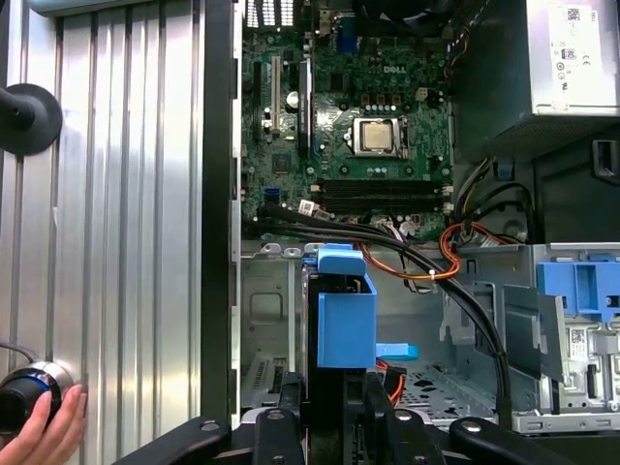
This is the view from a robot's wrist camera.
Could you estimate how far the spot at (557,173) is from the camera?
Around 415 mm.

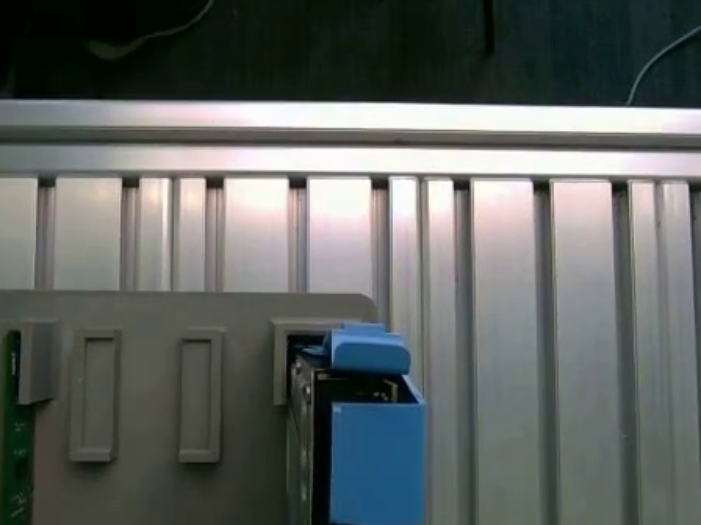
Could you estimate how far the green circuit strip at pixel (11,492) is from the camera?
Around 241 mm.

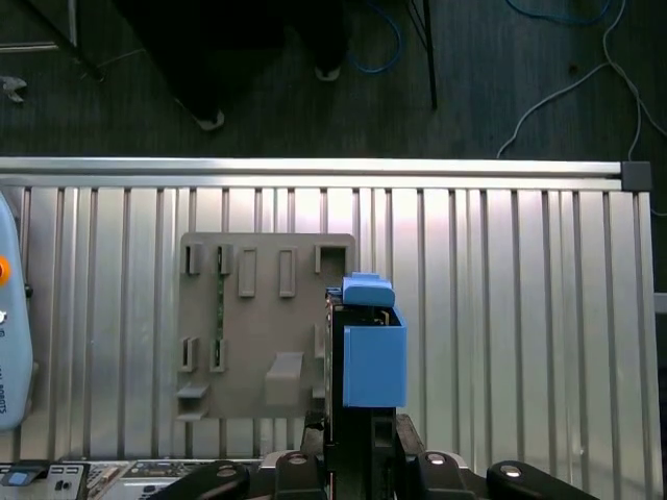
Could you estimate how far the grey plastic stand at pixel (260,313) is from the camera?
Around 483 mm.

